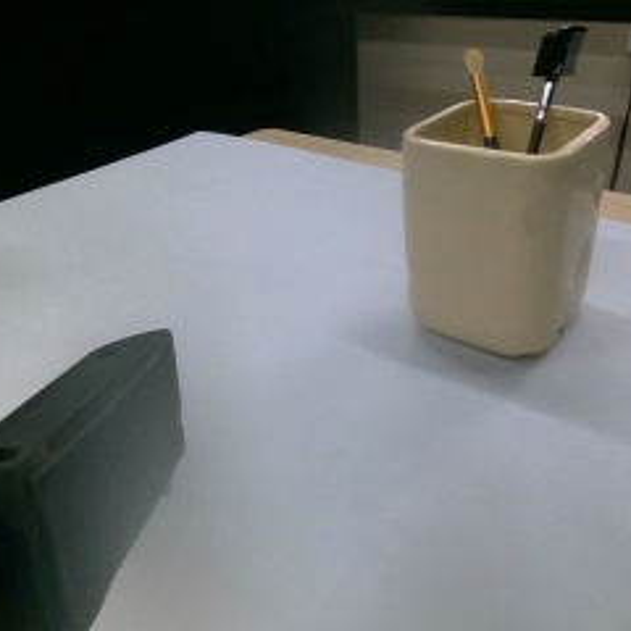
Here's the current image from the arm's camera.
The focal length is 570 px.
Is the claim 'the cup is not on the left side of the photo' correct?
yes
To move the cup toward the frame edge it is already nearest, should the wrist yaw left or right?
left
